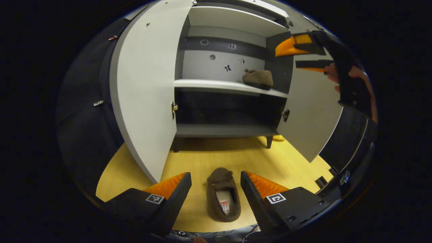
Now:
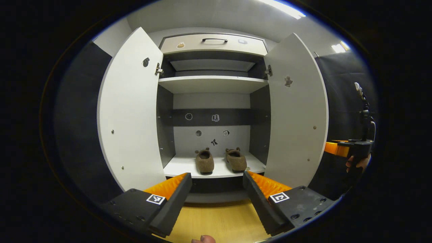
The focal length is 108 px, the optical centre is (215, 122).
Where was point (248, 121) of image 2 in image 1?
[263, 57]
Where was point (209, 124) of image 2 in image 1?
[225, 51]
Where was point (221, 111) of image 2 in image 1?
[238, 42]
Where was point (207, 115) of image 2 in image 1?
[223, 43]
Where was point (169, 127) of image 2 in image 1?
[182, 47]
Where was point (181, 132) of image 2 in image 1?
[194, 54]
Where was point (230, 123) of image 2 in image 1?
[246, 54]
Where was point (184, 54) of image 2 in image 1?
out of view
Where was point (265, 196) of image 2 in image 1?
on the gripper
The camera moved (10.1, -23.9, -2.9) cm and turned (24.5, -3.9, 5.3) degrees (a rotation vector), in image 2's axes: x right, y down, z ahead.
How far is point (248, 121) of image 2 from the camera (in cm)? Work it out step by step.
Match in image 1: (263, 57)
Lens distortion: too large to triangulate
Depth by eye ≈ 69.6 cm
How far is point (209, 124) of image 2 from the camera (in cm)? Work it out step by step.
Match in image 1: (225, 51)
Lens distortion: too large to triangulate
Depth by eye ≈ 67.2 cm
